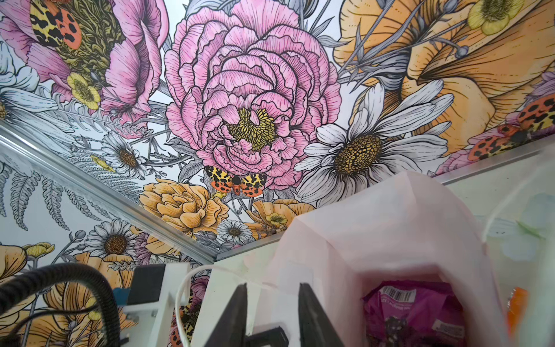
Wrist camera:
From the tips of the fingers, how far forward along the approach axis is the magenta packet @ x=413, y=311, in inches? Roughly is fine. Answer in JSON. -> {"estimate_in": 4}
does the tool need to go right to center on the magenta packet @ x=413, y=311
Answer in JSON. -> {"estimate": true}
